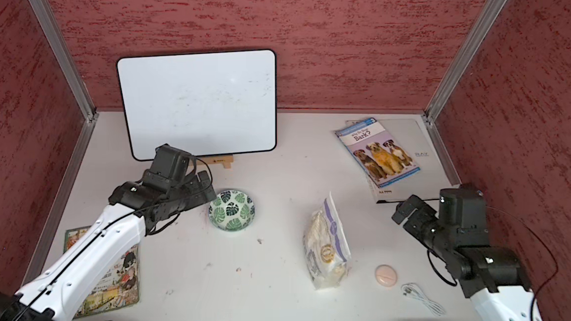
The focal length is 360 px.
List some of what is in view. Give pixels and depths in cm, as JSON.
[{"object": "clear oats bag", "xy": [328, 253], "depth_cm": 76.7}, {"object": "round pink lid", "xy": [386, 275], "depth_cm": 87.1}]
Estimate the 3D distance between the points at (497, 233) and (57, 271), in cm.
103.1
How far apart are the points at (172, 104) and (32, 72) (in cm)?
37.6
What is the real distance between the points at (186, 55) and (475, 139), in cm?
85.9
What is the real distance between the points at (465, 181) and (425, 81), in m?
0.338
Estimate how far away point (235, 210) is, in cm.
98.0
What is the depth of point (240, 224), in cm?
94.5
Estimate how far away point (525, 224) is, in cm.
86.1
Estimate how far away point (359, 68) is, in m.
1.134
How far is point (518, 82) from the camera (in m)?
0.888
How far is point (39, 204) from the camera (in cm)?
99.1
